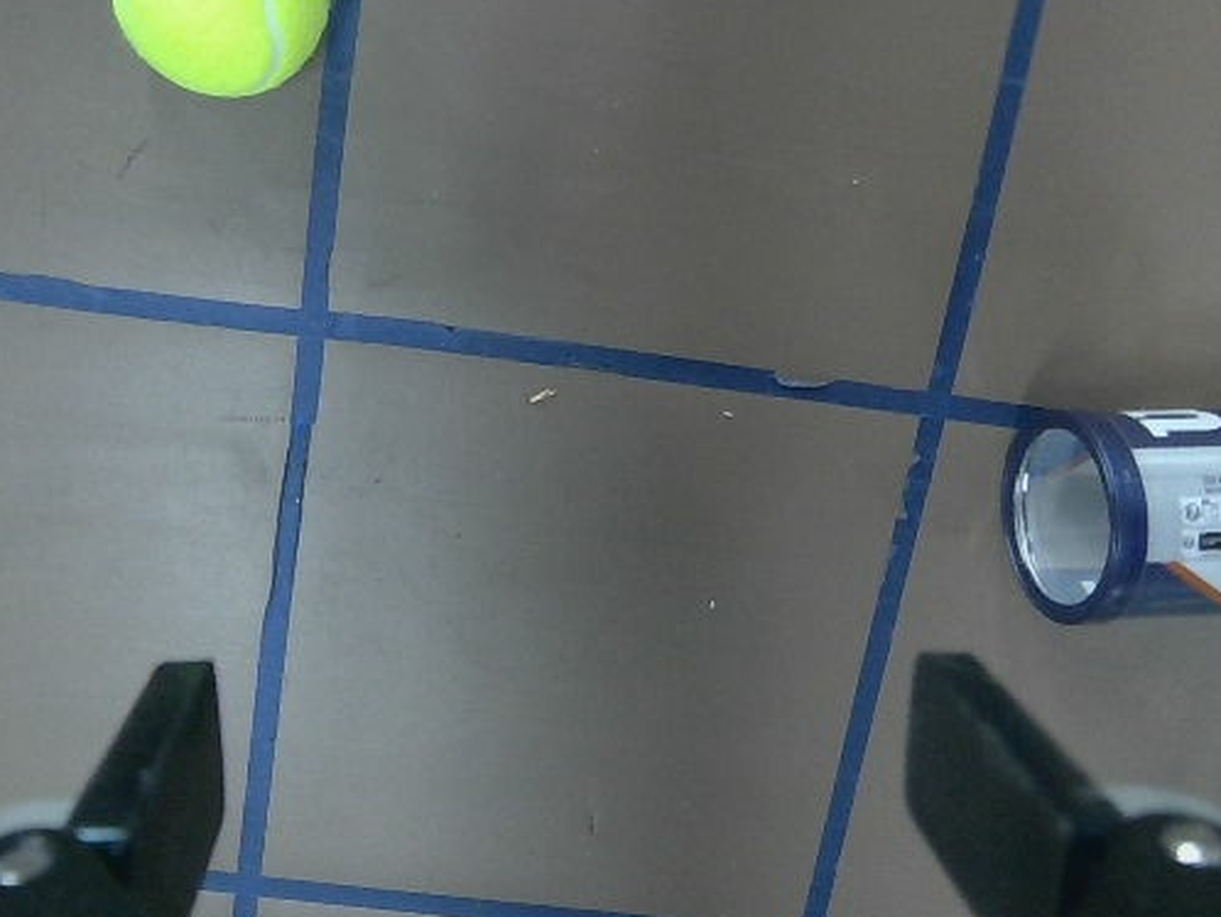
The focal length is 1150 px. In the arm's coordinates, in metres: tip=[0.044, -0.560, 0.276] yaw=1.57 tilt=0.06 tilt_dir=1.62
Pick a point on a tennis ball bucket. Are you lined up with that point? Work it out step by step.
Tennis ball bucket: at (1124, 503)
Going straight down, the gripper lands at: (486, 355)
Offset right in the picture ≈ 0.206 m
Offset up in the picture ≈ -0.043 m
Picture right, in the arm's axes = (cos(yaw), sin(yaw)) = (cos(1.57), sin(1.57)) = (0.001, 1.000)
Picture up, in the arm's axes = (-sin(yaw), cos(yaw)) = (-1.000, 0.001)
Move = offset right × picture right + offset up × picture up = 0.206 × (0.001, 1.000) + (-0.043) × (-1.000, 0.001) = (0.043, 0.206) m
Goal = tip + move = (0.044, -0.560) + (0.043, 0.206) = (0.087, -0.354) m
Distance to move = √(0.043² + 0.206²) = 0.210 m
Lined up (within 0.02 m)? 0.210 ≥ 0.02, so no
